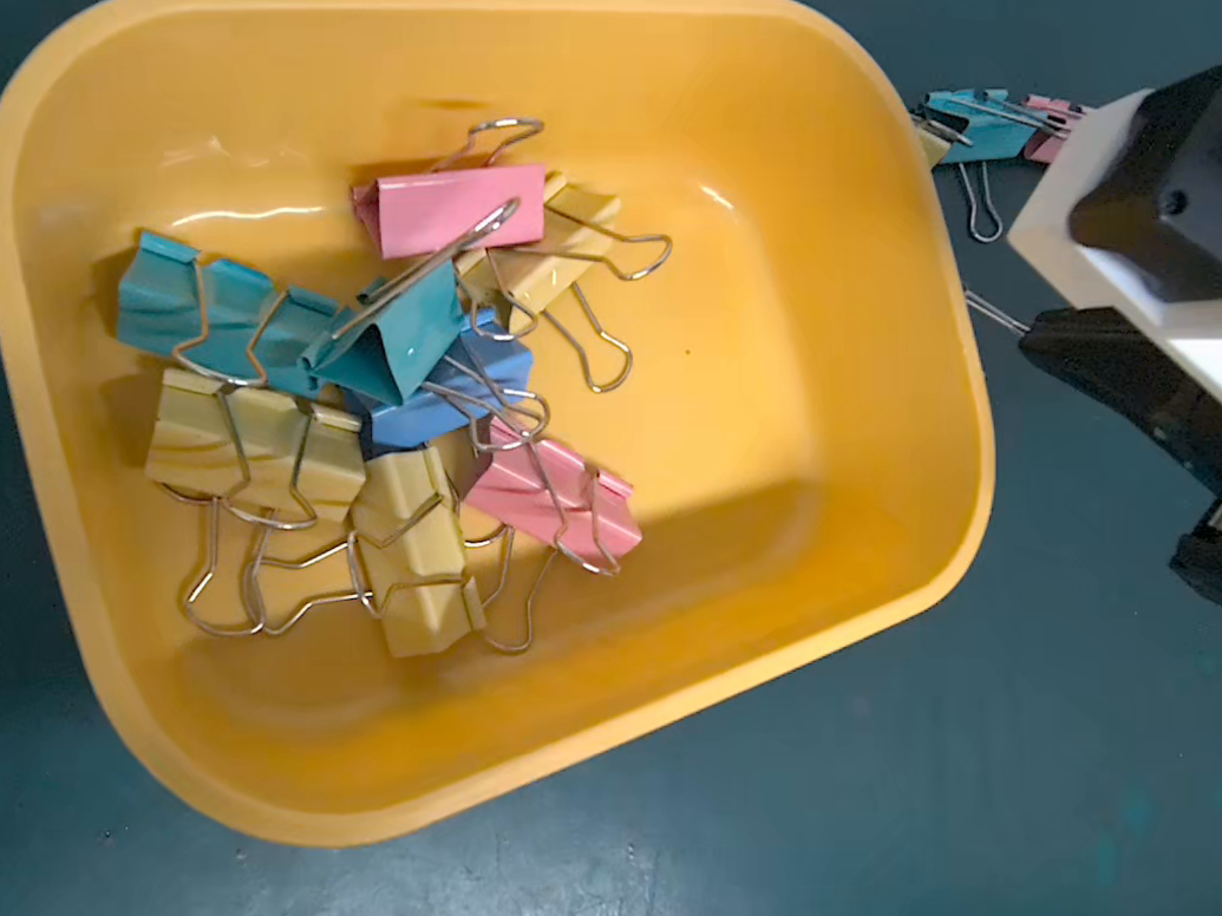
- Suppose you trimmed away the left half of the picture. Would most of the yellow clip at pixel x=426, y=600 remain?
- No.
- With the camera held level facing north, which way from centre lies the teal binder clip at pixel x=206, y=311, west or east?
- West.
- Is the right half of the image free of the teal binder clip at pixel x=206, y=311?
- Yes.
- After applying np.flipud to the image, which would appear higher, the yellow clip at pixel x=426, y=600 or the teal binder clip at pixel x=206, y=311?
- The yellow clip.
